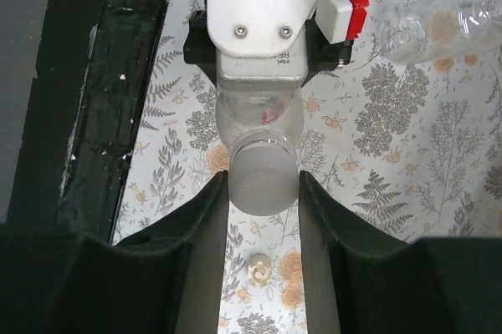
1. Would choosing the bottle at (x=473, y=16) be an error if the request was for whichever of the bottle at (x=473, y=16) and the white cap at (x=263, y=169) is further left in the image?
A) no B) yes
B
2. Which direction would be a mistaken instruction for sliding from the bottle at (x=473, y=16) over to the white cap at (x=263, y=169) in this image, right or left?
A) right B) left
A
